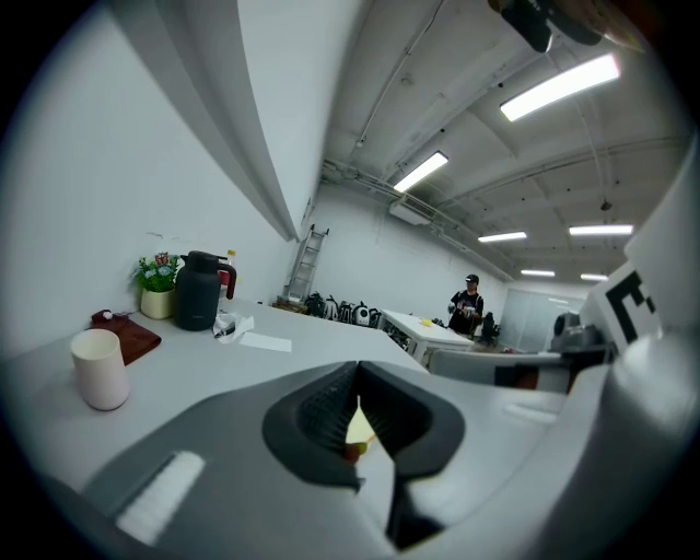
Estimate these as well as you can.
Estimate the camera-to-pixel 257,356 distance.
0.4 meters from the camera.

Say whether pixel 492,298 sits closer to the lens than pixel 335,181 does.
nope

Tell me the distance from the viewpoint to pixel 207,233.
Depth: 0.6 meters.

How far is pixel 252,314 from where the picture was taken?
Somewhere near 0.6 meters.

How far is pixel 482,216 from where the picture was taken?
I'd say 3.1 meters.

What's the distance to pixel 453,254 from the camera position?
Approximately 4.2 meters.

